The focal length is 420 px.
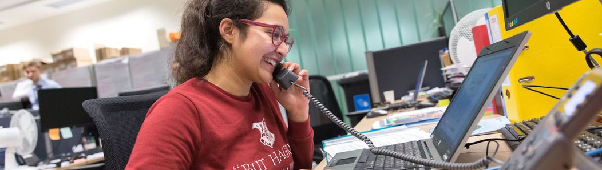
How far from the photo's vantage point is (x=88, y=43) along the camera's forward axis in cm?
652

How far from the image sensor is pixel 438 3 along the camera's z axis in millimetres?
4363

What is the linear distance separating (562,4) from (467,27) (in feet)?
4.72

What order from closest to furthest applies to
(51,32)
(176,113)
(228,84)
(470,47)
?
1. (176,113)
2. (228,84)
3. (470,47)
4. (51,32)

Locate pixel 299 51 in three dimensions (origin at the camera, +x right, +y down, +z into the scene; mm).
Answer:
(-17, -400, 4961)

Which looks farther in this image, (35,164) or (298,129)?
(35,164)

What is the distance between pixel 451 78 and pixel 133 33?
5107 mm

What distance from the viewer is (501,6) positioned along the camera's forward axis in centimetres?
107

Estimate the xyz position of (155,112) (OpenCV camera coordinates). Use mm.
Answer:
(-283, 53, 807)

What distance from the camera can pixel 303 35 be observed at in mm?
4914

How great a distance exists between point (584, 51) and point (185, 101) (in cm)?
82

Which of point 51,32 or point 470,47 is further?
point 51,32

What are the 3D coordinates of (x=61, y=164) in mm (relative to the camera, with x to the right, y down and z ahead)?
(-1512, 504, 2619)

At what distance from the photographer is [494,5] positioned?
13.4 ft

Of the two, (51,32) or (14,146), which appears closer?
(14,146)

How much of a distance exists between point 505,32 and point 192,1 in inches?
31.9

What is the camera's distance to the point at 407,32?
452 centimetres

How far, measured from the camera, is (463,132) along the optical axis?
24.5 inches

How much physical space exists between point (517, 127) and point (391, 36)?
3818 millimetres

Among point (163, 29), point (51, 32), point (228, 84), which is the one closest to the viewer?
point (228, 84)

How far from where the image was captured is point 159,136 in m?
0.75

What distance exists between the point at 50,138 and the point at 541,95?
3.37m

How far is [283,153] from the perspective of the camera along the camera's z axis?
1.03 m
